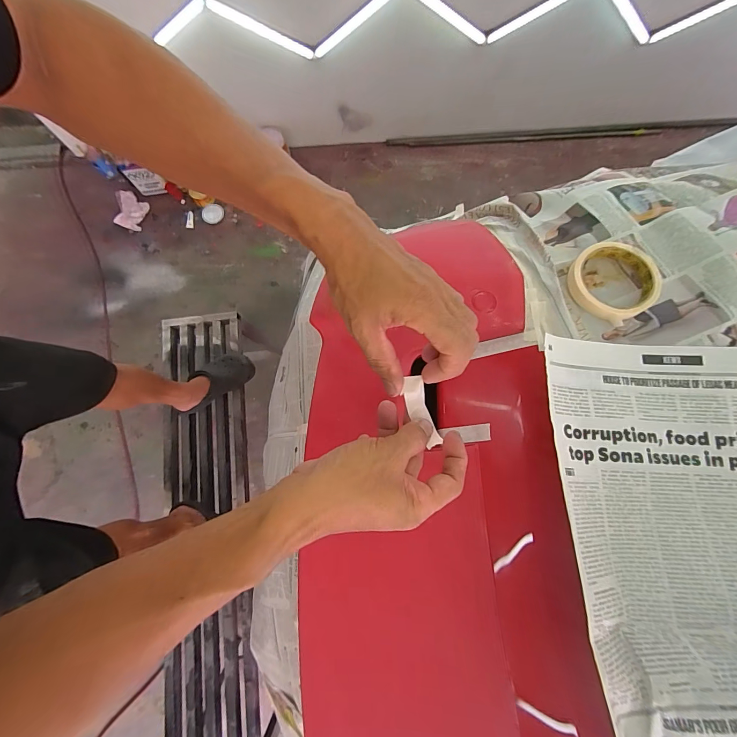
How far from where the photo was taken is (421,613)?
519 mm

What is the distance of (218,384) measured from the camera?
3.613 feet

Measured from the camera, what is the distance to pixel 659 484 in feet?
1.13

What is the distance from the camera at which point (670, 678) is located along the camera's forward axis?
0.28 metres

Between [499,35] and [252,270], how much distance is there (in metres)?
1.69

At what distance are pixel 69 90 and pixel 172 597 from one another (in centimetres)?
32.8

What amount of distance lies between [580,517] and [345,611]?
1.279 feet

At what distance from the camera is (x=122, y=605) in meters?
0.21

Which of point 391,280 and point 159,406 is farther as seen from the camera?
point 159,406

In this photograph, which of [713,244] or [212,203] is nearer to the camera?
[713,244]

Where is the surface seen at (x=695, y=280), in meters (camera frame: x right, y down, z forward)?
(0.394, -0.106, 0.413)

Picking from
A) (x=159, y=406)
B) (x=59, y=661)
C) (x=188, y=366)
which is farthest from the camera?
(x=159, y=406)

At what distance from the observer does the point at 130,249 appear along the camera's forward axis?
2.06 meters

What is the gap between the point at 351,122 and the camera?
79.98 inches

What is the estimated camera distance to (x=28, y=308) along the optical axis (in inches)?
78.32

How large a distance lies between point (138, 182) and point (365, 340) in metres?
2.53

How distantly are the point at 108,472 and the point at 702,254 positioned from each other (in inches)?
91.36

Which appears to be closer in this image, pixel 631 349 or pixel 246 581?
pixel 246 581

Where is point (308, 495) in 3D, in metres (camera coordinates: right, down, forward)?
(-0.041, 0.086, 0.231)

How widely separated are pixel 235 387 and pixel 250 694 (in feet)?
2.95

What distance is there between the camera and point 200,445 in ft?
3.64

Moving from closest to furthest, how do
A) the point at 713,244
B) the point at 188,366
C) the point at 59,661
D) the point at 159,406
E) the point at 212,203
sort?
the point at 59,661 < the point at 713,244 < the point at 188,366 < the point at 159,406 < the point at 212,203

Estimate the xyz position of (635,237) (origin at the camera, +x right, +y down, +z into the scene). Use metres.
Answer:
(0.342, -0.168, 0.440)
